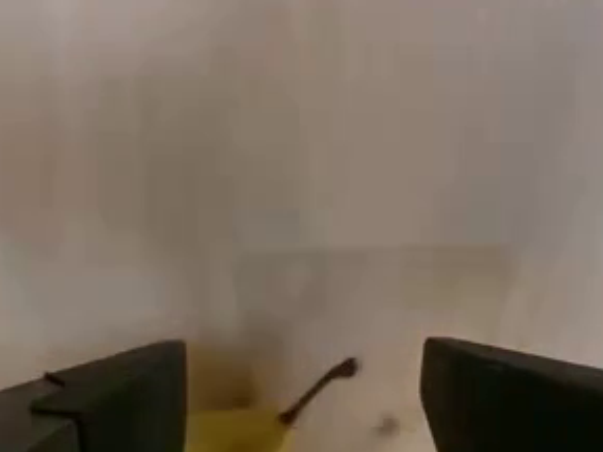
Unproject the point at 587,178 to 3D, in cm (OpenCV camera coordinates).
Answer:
(4.7, -0.8, 11.6)

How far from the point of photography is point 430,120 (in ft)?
0.357

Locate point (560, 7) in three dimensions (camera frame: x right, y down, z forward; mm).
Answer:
(37, -32, 104)

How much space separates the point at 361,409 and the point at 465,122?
59 millimetres

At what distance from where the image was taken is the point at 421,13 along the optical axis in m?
0.102

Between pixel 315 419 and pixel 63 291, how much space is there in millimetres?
55

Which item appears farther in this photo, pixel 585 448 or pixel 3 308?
pixel 3 308

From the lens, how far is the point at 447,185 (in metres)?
0.114

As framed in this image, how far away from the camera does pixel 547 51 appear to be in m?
0.106

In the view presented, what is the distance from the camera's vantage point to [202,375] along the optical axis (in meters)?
0.127

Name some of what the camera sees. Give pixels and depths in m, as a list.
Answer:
- thin stem [323, 386]: 0.131 m

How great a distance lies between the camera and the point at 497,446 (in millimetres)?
88

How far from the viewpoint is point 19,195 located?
4.31 inches

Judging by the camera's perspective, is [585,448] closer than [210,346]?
Yes

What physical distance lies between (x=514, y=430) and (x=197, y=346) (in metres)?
0.060

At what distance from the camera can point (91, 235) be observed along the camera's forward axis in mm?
114

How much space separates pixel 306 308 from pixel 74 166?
0.048m
